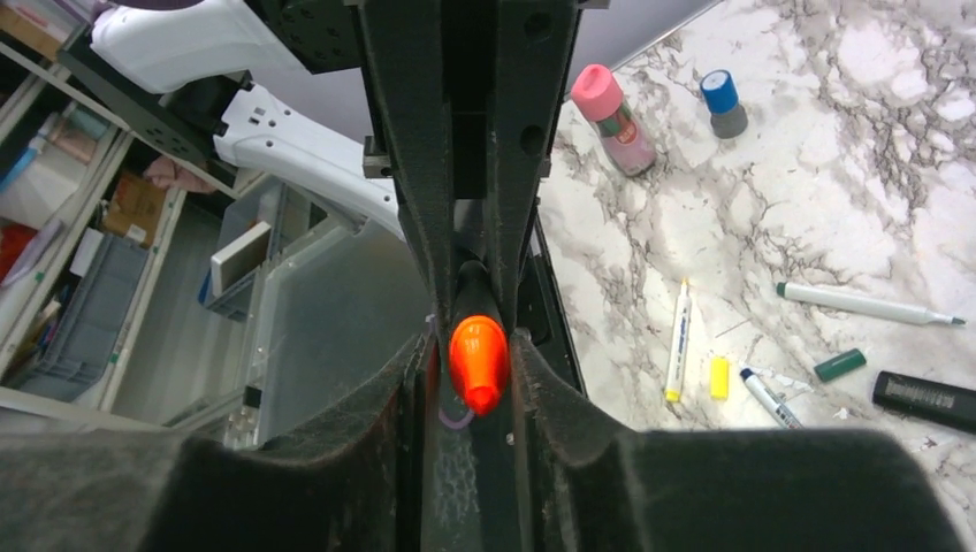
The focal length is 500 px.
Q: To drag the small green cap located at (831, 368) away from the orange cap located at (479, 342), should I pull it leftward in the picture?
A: No.
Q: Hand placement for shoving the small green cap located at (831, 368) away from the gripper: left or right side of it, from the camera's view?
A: Left.
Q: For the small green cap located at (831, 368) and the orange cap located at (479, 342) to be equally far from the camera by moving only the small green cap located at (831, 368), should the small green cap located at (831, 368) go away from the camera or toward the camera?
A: Toward the camera.
